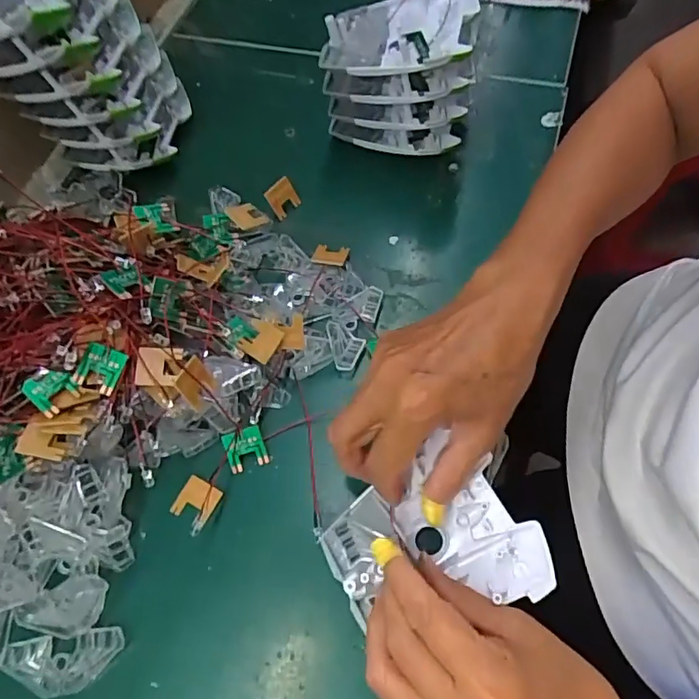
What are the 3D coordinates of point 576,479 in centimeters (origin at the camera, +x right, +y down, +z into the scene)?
(19.5, 11.2, 46.0)

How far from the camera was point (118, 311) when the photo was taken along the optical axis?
0.32m

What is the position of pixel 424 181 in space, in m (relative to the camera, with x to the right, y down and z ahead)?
(0.064, -0.144, 0.460)

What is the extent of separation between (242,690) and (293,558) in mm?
71

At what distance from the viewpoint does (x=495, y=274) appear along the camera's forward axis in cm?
28.6

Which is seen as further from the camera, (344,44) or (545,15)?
(545,15)

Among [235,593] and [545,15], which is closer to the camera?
[235,593]

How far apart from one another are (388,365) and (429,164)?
242 mm

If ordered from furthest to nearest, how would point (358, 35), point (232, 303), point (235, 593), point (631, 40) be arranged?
point (631, 40) → point (358, 35) → point (232, 303) → point (235, 593)

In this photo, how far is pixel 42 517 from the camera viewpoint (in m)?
0.32

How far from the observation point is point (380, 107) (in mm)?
414

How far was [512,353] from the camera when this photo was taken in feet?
0.88

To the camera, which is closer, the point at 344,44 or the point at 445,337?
the point at 445,337

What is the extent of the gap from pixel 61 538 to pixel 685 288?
1.585 feet

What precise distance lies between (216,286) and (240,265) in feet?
0.11

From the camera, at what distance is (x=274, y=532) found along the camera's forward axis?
32.9 cm

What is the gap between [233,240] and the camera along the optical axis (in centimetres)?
42.3

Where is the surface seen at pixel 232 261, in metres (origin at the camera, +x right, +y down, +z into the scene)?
(-0.089, -0.067, 0.408)

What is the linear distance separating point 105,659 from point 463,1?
49.4 cm

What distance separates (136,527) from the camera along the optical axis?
0.33m

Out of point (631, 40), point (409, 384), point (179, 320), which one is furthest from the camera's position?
point (631, 40)

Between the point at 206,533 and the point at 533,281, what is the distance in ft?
0.79

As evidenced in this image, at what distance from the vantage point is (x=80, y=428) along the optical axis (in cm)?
30.1
